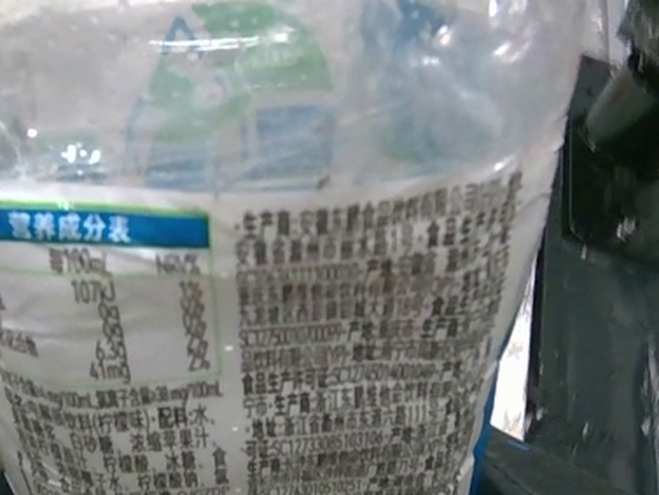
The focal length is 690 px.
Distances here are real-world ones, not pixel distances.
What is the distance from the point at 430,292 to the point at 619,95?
0.445m

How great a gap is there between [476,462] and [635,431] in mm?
319

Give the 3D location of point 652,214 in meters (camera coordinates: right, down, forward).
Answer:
(0.206, -0.020, 0.463)

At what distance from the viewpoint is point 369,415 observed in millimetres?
64

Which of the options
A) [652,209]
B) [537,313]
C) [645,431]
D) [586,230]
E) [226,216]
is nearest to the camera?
[226,216]

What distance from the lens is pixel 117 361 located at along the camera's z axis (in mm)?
56

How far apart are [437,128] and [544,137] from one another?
0.033 ft

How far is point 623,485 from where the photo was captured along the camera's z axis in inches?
13.26

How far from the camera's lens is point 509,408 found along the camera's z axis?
34.4cm

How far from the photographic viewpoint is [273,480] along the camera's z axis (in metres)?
0.066

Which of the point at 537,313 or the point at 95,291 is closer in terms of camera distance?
the point at 95,291

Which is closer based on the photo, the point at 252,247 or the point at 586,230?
the point at 252,247

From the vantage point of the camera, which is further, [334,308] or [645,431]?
[645,431]

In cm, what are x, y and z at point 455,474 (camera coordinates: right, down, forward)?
(1.3, 2.4, 7.3)

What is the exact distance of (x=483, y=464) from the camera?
9.2 centimetres

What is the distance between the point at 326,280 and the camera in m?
0.055

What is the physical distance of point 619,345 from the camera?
0.393 m

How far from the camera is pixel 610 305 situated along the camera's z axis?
411 millimetres

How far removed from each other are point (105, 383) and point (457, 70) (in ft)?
0.127

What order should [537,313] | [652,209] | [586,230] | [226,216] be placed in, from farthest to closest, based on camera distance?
[652,209] > [586,230] > [537,313] > [226,216]

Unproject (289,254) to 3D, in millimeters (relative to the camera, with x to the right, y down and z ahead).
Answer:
(-3, 1, 53)

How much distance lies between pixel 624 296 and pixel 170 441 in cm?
40.3

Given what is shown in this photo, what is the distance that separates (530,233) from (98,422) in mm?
42
